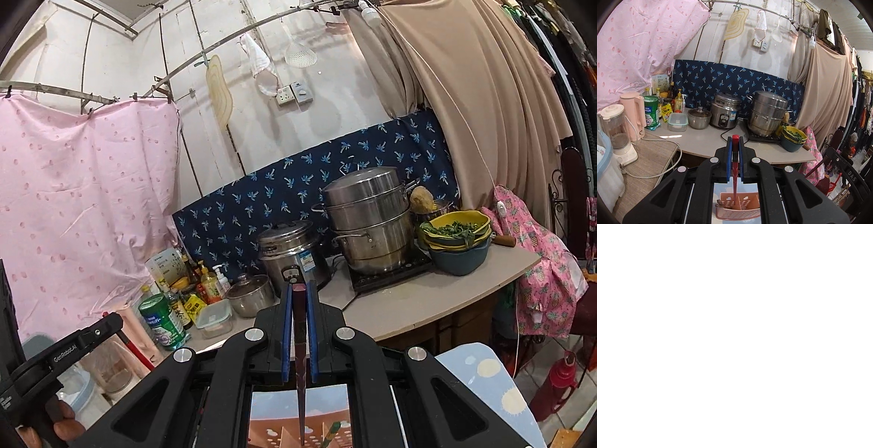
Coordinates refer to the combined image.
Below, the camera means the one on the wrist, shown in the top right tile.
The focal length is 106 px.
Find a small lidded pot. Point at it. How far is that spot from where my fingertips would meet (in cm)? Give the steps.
Where the fingertips would meet: at (735, 139), depth: about 13.1 cm
Small lidded pot: at (699, 117), depth: about 72.3 cm
Forward = object depth - fingertip depth = 72.3 - 13.1 = 59.2 cm
Right of the fingertips: about -25.4 cm
Down from the fingertips: about 0.7 cm
Straight-line distance = sqrt(forward^2 + right^2 + down^2) = sqrt(59.2^2 + (-25.4)^2 + 0.7^2) = 64.4 cm
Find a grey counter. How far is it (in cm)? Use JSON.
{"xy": [707, 139], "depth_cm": 66.9}
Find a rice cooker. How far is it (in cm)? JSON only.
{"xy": [725, 113], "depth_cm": 79.1}
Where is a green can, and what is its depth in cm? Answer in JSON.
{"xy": [651, 112], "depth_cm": 51.4}
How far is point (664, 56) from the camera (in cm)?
65.9
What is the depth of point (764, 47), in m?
0.976
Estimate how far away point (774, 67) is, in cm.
109.0
